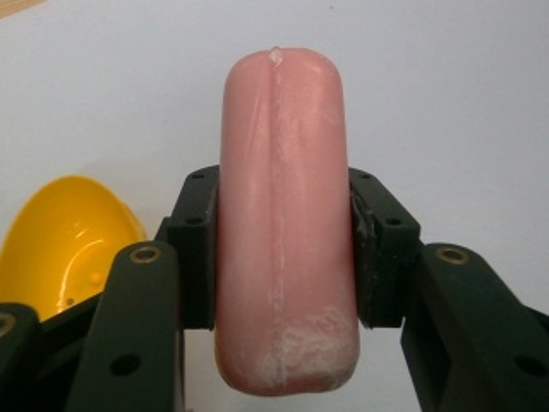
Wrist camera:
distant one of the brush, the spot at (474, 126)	brush not found
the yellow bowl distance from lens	18.6 cm
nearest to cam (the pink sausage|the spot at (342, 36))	the pink sausage
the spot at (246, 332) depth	7.8 cm
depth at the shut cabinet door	shut cabinet door not visible
